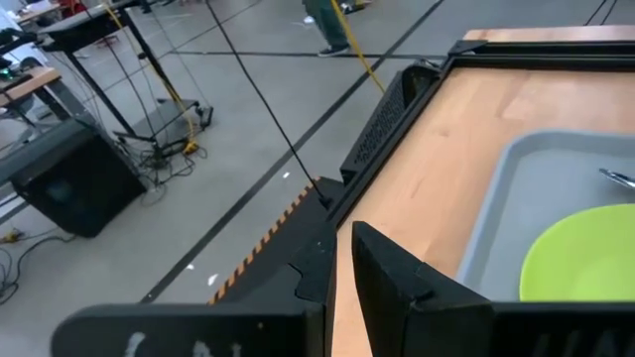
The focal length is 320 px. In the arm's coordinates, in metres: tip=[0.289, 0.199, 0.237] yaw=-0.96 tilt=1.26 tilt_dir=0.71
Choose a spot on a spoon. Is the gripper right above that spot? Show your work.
Spoon: at (618, 178)
Spot straight below the gripper: below the image
Error right in the image ≈ 0.282 m
Error up in the image ≈ 0.218 m
Image right, in the arm's axes = (cos(yaw), sin(yaw)) = (cos(-0.96), sin(-0.96)) = (0.574, -0.819)
Image up, in the arm's axes = (-sin(yaw), cos(yaw)) = (0.819, 0.574)
Move = error right × image right + error up × image up = 0.282 × (0.574, -0.819) + 0.218 × (0.819, 0.574) = (0.340, -0.106) m
Goal = tip + move = (0.289, 0.199) + (0.340, -0.106) = (0.629, 0.093) m
Length of the move = √(0.340² + (-0.106)²) = 0.356 m
Lined up (within 0.02 m)? 0.356 ≥ 0.02, so no
